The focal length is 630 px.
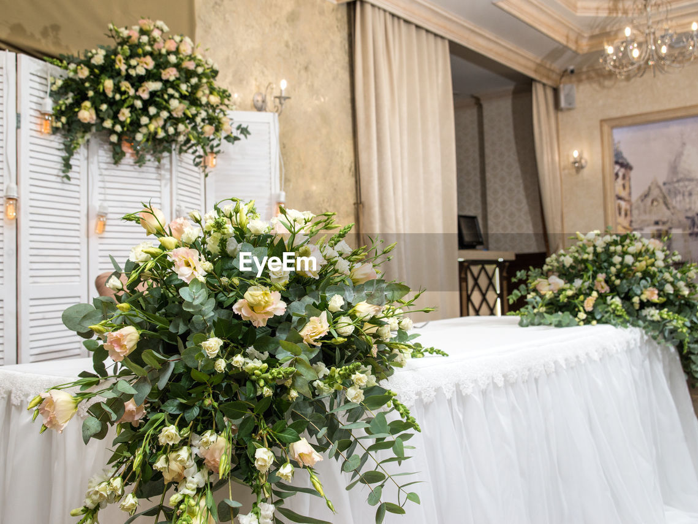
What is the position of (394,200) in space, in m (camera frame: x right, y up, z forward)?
(0.38, 0.51, 5.14)

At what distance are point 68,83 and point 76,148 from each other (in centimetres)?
33

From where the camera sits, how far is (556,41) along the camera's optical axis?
6.48 meters

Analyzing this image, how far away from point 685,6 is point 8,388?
21.9 feet

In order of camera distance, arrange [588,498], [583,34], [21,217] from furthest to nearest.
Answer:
1. [583,34]
2. [21,217]
3. [588,498]

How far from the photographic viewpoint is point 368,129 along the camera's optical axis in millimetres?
5062

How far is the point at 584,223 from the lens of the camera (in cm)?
752

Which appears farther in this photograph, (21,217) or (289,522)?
(21,217)

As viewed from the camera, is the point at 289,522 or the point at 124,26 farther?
the point at 124,26

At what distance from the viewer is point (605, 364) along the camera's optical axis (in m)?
2.38

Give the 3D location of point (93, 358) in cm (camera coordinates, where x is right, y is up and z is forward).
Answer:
(-44, -17, 107)

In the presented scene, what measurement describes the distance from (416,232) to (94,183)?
2.78m

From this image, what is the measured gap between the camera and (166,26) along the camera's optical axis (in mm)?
3738

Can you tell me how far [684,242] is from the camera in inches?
272

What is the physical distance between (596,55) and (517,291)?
16.9ft

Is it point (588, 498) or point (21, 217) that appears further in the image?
point (21, 217)

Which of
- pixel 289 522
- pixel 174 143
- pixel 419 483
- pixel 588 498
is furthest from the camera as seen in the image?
pixel 174 143

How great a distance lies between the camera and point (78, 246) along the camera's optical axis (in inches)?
130

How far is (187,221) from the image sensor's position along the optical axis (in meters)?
1.23

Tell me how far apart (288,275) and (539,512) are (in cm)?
121

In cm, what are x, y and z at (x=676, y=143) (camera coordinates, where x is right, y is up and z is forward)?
(363, 131, 700)

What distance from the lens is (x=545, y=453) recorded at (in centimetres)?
193

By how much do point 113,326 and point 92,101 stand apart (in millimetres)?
2515
